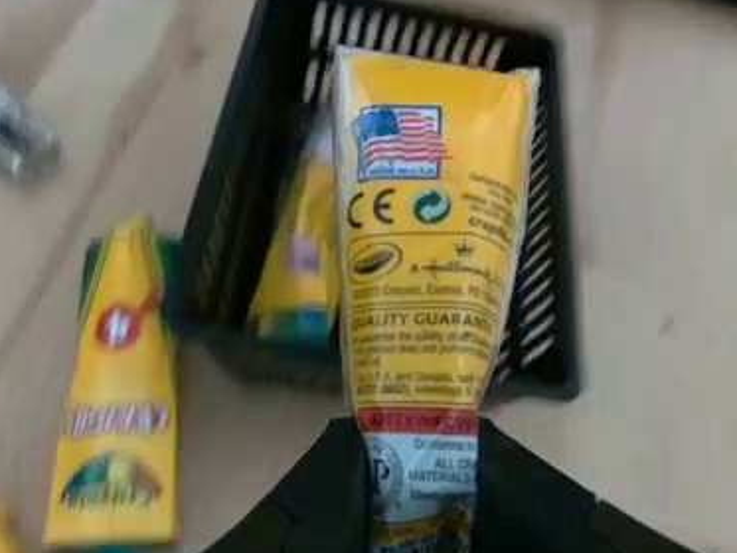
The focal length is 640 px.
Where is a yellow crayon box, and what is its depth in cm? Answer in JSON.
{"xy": [111, 498], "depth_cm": 17.2}
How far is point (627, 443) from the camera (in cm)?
22.1
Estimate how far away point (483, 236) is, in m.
0.094
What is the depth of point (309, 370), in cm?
17.8
